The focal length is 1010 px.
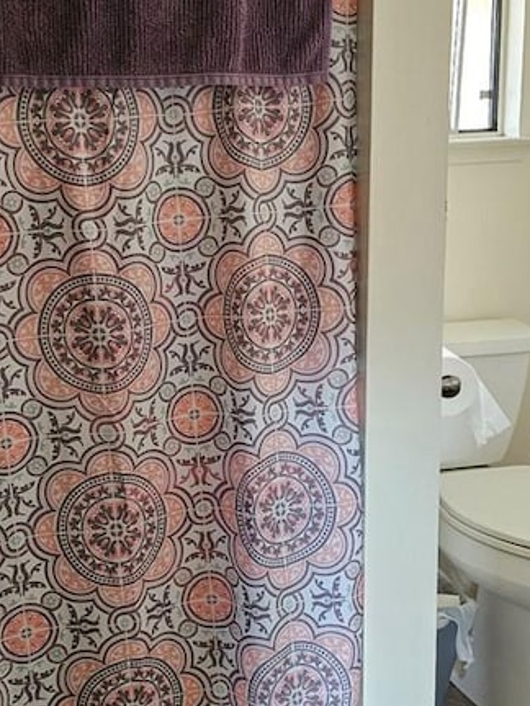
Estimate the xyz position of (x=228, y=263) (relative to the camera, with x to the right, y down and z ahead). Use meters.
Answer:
(-0.06, -0.14, 1.55)

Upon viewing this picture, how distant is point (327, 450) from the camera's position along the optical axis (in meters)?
1.66

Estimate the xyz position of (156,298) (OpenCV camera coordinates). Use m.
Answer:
(-0.17, -0.08, 1.53)

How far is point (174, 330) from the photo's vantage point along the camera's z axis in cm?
155

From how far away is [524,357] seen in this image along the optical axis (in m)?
2.51

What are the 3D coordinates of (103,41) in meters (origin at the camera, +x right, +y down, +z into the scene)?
(-0.23, -0.44, 1.40)

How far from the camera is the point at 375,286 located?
1.63 meters

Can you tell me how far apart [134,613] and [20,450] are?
1.09 feet

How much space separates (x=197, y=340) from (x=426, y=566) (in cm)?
58

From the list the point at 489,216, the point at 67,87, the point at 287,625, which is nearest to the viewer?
the point at 67,87

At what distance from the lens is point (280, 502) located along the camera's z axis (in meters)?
1.64

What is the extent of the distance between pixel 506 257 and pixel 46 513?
5.14 feet

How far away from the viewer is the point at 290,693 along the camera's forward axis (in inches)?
66.9

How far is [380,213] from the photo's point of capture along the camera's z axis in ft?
5.28

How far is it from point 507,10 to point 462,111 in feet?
0.88

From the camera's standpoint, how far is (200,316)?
1564 mm

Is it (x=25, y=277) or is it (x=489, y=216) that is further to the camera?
(x=489, y=216)

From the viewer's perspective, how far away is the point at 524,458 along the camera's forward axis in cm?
282

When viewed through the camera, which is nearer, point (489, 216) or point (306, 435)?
point (306, 435)

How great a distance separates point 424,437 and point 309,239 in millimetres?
396

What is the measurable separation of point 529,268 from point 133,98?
153cm

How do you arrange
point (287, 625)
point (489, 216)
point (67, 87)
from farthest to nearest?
point (489, 216) → point (287, 625) → point (67, 87)
